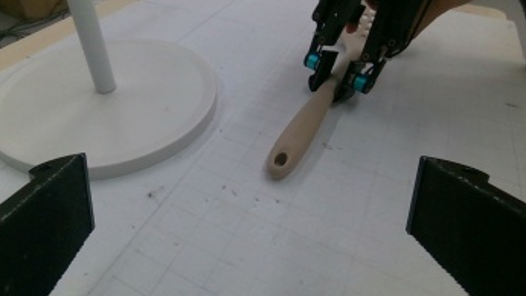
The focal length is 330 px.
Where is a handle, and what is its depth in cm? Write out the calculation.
Pixel: (291, 144)
Edges: (291, 121), (312, 133)
Apparent size = √((312 - 291)² + (133 - 121)²) = 24 px
Real size ≈ 1.9 cm
Depth = focal length × real size / apparent size = 330 × 1.9 / 24 = 26.1 cm
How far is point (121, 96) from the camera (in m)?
0.306
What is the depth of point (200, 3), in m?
0.502
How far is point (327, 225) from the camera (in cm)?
22.0
